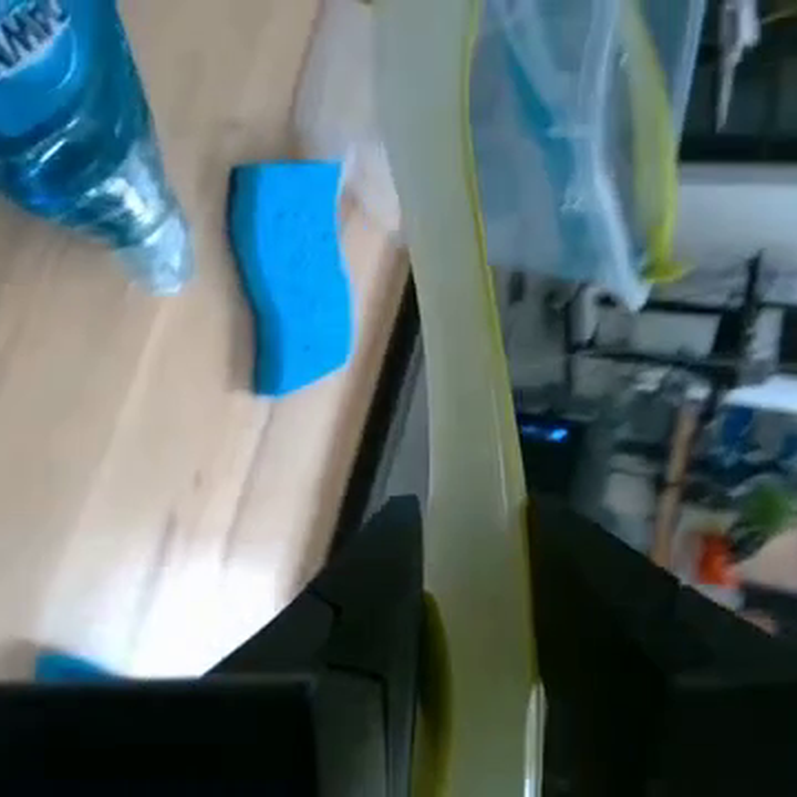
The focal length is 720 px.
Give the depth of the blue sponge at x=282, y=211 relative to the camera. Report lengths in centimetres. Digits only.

31.5

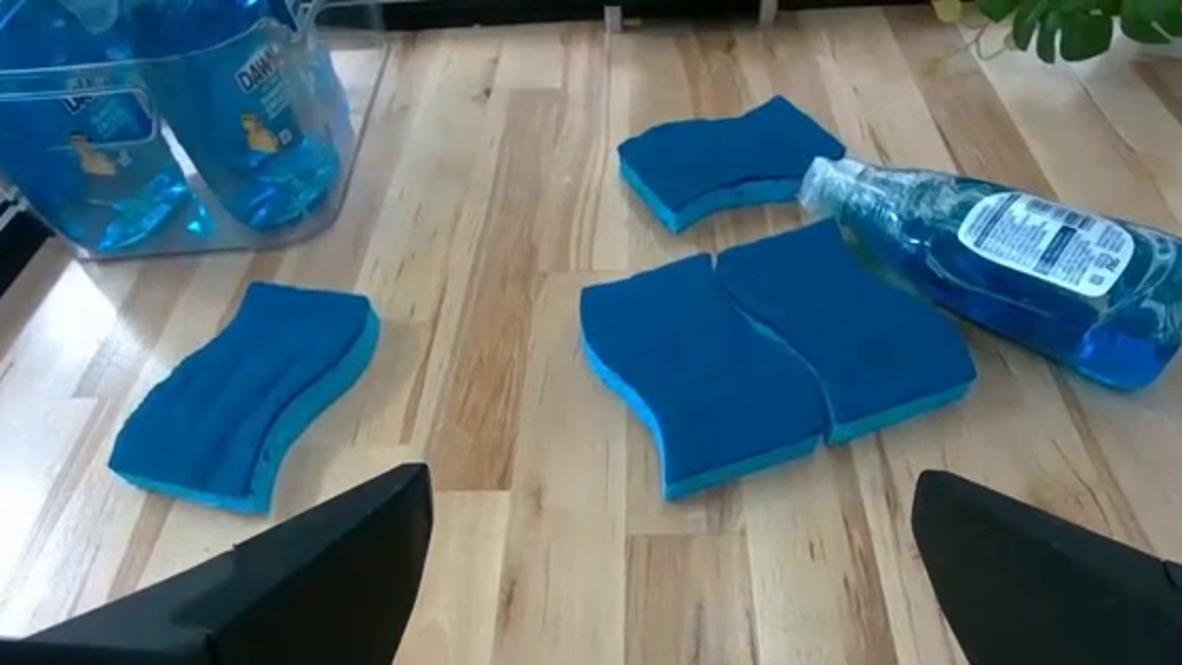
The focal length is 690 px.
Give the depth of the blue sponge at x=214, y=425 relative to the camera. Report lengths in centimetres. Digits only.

27.2

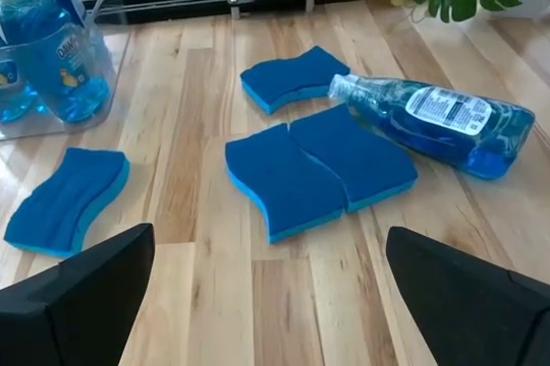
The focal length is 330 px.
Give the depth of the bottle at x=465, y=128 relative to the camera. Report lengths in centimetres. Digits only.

25.6

